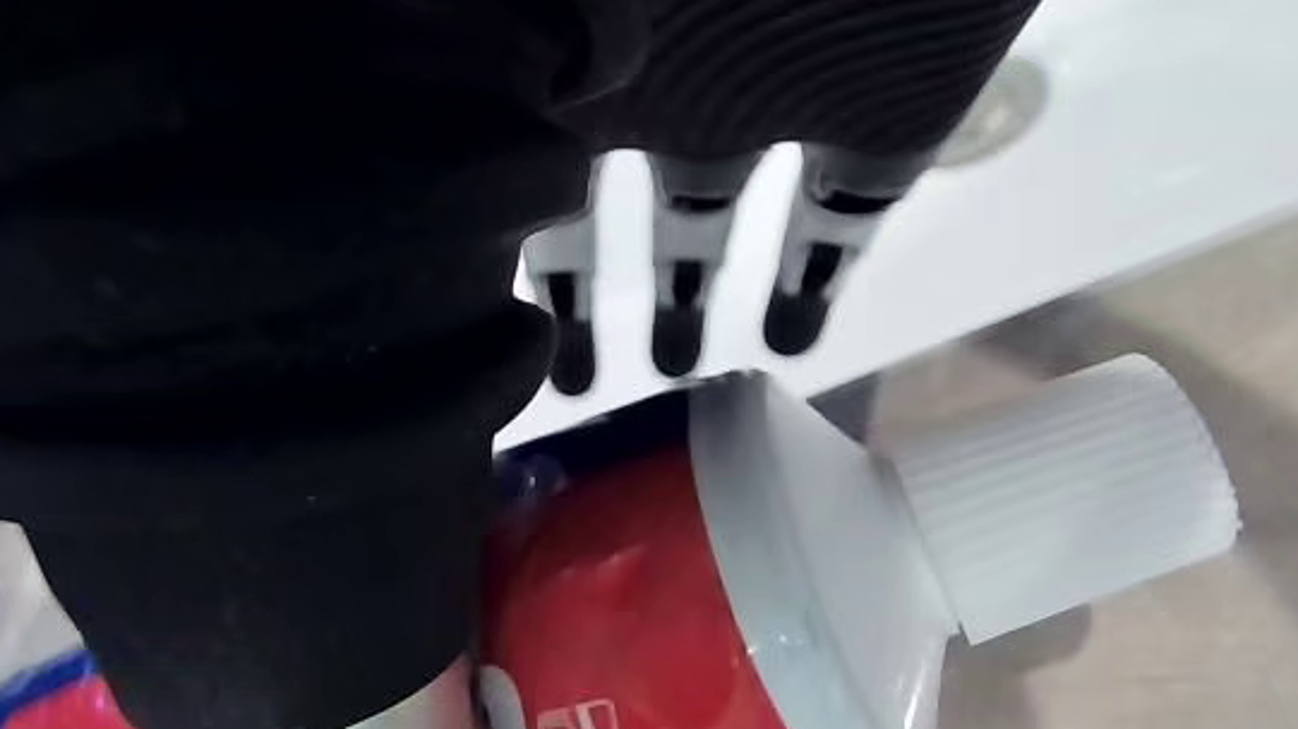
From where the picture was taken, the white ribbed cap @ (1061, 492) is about 0.10 metres away.
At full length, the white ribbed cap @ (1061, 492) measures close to 0.04 metres.
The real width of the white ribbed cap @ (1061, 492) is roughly 0.03 metres.
